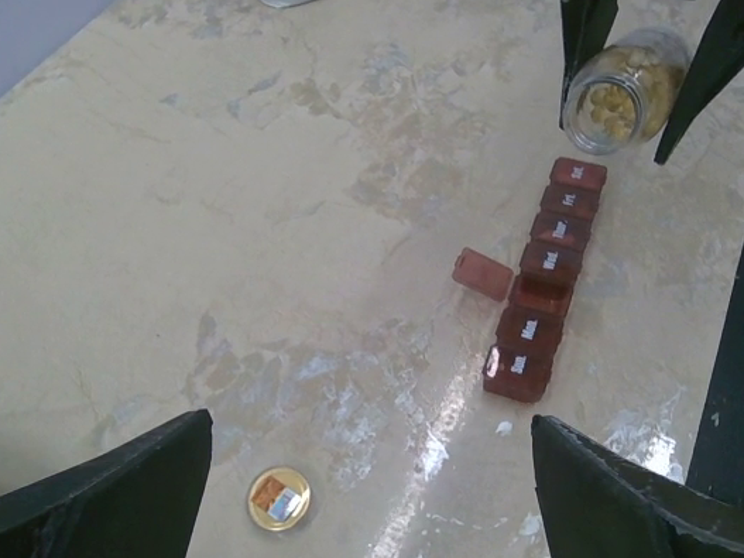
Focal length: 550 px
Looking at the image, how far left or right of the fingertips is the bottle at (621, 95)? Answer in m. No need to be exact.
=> 0.11 m to the right
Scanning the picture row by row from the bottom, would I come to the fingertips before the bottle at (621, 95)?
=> Yes
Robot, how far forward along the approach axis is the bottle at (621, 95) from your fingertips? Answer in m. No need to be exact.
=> About 0.17 m
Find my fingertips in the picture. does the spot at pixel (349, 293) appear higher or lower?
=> Higher
